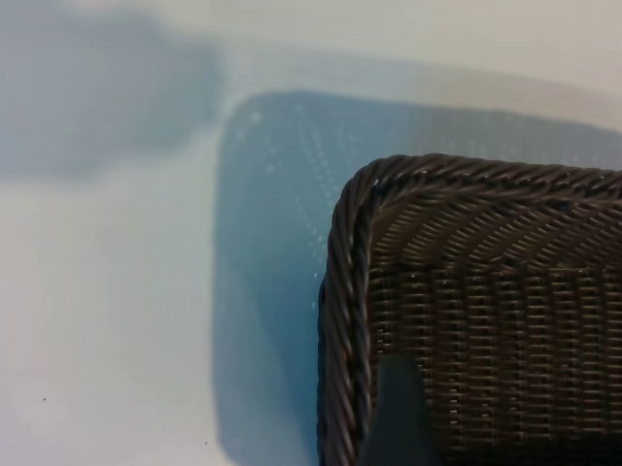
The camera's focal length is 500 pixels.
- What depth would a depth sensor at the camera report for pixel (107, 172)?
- The photo places pixel (107, 172) at a depth of 19.1 cm.
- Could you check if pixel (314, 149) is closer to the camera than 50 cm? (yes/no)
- Yes.
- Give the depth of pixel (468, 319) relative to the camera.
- The z-distance from the camera to pixel (468, 319) is 22.5 cm.
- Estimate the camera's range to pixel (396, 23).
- Pixel (396, 23) has a depth from the camera of 23.7 cm.
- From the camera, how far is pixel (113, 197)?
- Looking through the camera, pixel (113, 197) is about 19.1 cm away.
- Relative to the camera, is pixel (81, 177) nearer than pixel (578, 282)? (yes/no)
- Yes.
